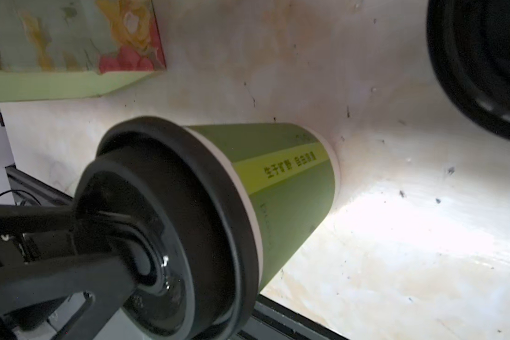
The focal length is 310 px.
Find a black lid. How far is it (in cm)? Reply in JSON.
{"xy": [158, 197], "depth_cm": 9.4}
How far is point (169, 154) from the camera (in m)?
0.10
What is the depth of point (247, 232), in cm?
10.1
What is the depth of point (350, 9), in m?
0.16
